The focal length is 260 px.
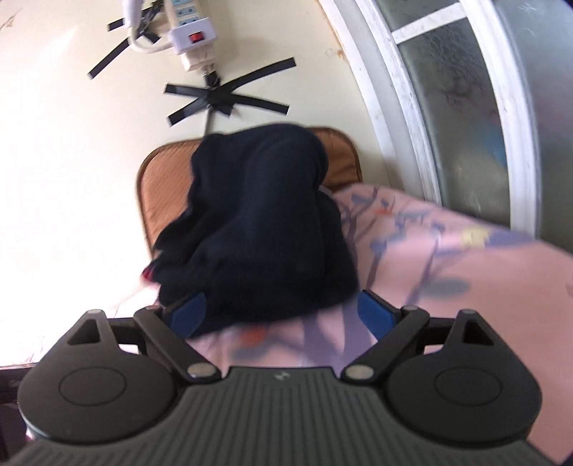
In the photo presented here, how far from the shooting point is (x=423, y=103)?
0.37 m

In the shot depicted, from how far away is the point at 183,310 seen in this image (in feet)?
0.35

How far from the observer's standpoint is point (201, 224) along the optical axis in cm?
26.7

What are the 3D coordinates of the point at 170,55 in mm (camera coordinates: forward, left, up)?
(344, 180, 287)

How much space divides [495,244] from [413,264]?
0.08 m

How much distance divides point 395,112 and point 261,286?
0.40 meters

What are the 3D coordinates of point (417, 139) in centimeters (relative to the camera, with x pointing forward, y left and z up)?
(41.3, -24.4, 16.1)

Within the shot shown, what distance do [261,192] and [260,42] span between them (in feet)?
1.05

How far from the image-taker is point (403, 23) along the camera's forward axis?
0.966ft

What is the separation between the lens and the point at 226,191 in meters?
0.28

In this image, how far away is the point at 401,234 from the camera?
0.26 metres

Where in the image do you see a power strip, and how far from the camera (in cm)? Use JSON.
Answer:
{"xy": [190, 36], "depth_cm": 29.1}

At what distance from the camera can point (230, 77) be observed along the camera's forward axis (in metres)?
0.38

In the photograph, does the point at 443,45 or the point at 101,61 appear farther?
the point at 101,61

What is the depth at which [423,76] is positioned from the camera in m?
0.33

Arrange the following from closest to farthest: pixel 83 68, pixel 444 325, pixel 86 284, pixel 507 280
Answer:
pixel 444 325, pixel 507 280, pixel 83 68, pixel 86 284

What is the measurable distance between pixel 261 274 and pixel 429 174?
0.38m

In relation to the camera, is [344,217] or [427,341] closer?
[427,341]

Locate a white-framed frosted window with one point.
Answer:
(458, 108)
